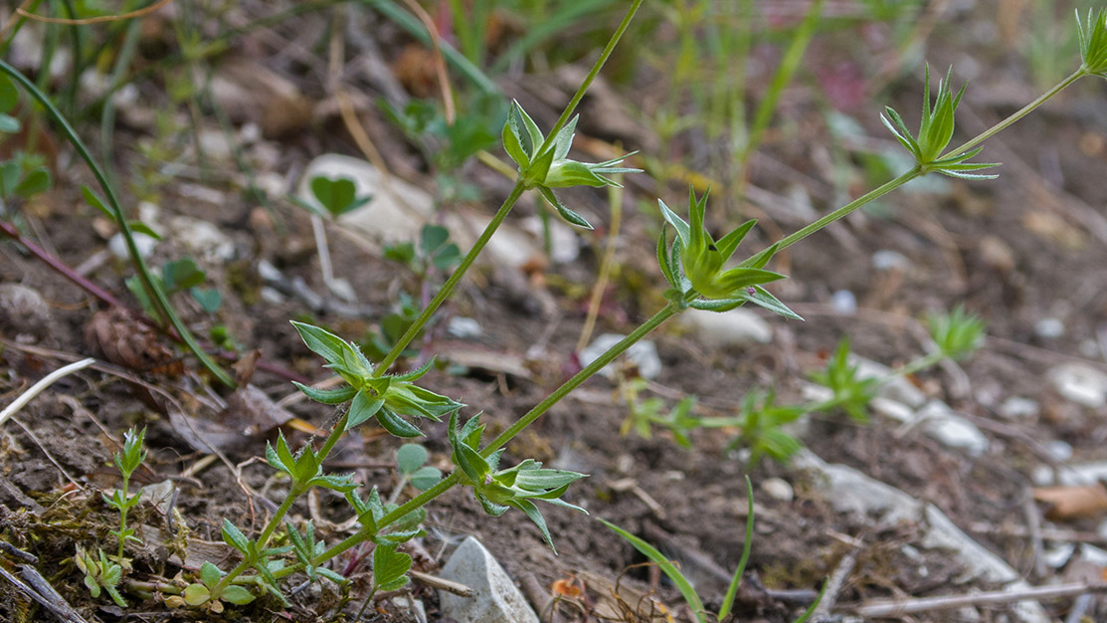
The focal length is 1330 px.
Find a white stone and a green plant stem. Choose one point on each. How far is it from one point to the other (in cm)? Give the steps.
White stone: at (921, 516), depth ~ 23.0 cm
Green plant stem: at (507, 434), depth ~ 15.7 cm
Gap across the image ~ 6.8 cm
Depth gap = 23.0 - 15.7 = 7.3 cm
Total distance = sqrt(gap across the image**2 + depth gap**2) = sqrt(6.8**2 + 7.3**2) = 10.0 cm
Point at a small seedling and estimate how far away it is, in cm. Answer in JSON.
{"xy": [121, 494], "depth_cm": 17.2}
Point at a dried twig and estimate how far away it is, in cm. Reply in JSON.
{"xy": [981, 598], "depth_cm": 21.3}
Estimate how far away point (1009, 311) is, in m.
0.345
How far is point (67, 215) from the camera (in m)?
0.232
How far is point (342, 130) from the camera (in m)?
0.291
